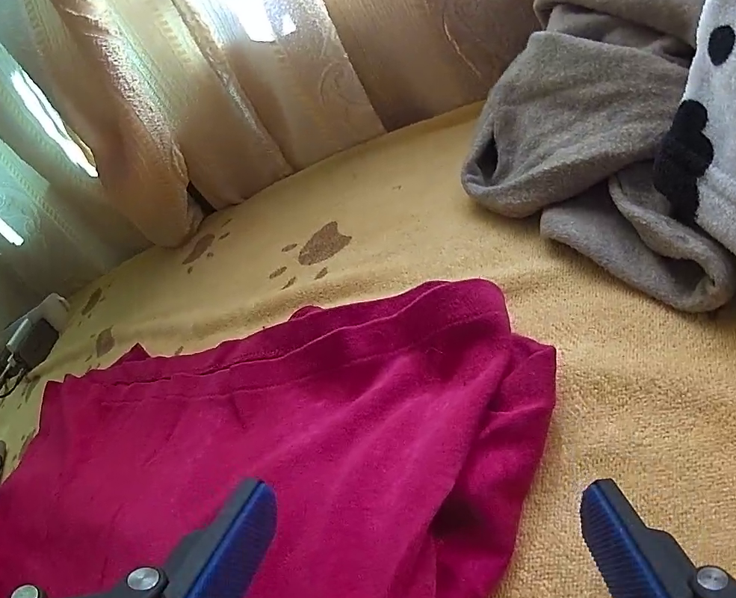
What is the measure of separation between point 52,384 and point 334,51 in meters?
0.38

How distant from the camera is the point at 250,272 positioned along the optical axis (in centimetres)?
34.1

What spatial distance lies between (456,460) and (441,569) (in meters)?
0.03

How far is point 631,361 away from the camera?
148 millimetres

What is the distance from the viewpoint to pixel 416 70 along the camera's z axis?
341mm

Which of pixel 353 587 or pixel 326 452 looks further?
pixel 326 452

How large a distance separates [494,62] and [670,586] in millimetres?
364

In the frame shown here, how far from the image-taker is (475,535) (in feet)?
0.39

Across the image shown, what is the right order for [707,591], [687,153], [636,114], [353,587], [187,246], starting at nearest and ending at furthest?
[707,591] → [353,587] → [687,153] → [636,114] → [187,246]

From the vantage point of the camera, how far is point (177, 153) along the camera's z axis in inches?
14.46

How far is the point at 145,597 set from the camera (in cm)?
6.4

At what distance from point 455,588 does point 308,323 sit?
147mm

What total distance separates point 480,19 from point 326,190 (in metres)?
0.19

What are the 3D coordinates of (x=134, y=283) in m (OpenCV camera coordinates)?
(-0.269, -0.025, 0.483)

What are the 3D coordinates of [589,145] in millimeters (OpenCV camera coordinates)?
(99, -74, 187)

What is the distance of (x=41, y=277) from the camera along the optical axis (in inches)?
23.68

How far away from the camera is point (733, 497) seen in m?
0.10

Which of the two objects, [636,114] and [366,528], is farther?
[636,114]

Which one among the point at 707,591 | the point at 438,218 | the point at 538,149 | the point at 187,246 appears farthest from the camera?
the point at 187,246

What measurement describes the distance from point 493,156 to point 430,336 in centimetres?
13.8

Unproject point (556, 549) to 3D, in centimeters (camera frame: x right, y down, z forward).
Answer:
(5.6, 7.6, 11.6)

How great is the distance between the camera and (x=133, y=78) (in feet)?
0.93

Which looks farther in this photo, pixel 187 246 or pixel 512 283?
pixel 187 246
